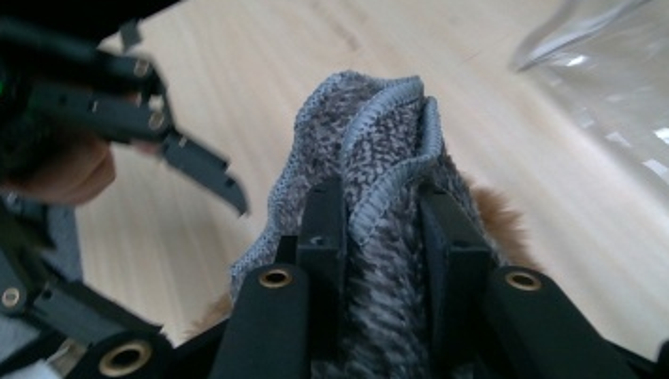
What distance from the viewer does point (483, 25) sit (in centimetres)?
33.1

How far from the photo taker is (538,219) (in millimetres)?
239

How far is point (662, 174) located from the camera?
0.774 ft

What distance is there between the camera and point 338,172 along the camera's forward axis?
0.323 feet

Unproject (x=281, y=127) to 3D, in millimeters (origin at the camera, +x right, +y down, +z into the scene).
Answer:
(-41, -49, 319)

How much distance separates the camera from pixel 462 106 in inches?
11.53

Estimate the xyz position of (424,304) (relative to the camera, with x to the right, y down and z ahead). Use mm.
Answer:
(18, 22, 80)

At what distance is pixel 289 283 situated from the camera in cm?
6.6

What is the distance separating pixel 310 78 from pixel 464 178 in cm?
15.6

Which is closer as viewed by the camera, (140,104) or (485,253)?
(485,253)

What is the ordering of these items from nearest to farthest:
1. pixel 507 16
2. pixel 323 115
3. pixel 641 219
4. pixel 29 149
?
pixel 323 115
pixel 29 149
pixel 641 219
pixel 507 16

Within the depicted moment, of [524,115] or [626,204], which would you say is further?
[524,115]

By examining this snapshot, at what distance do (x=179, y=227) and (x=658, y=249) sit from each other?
29.1 cm

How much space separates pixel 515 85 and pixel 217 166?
0.232 m

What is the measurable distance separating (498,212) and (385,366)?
0.197 meters

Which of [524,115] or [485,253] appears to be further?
[524,115]

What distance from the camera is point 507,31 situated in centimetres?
32.2

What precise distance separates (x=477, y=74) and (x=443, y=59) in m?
0.031

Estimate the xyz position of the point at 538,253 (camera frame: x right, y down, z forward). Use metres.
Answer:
(0.114, 0.036, 0.229)

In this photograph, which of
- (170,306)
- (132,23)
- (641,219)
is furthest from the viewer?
(132,23)

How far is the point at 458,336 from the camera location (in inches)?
2.91

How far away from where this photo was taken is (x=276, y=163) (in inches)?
11.90

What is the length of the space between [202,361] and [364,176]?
0.048 meters
